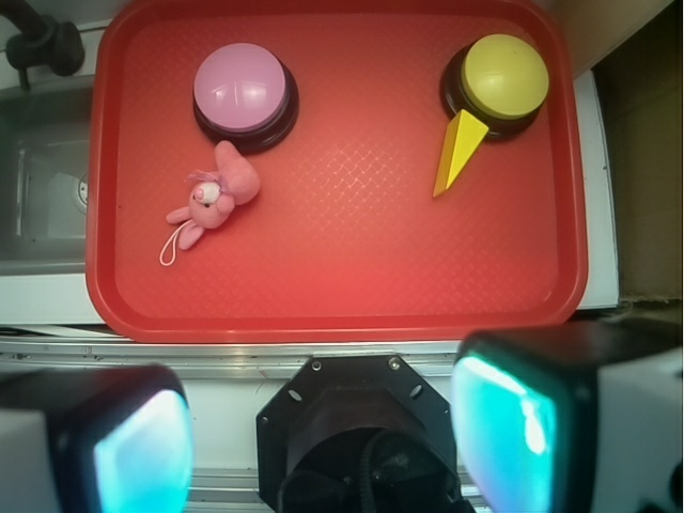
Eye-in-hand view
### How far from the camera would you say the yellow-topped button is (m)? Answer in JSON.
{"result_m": 0.267}

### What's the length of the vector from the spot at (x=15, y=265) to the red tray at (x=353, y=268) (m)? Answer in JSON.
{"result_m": 0.302}

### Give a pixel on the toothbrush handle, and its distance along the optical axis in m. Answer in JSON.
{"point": null, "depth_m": null}

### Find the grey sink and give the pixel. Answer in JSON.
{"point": [43, 192]}

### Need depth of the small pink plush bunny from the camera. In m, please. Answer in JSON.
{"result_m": 0.275}

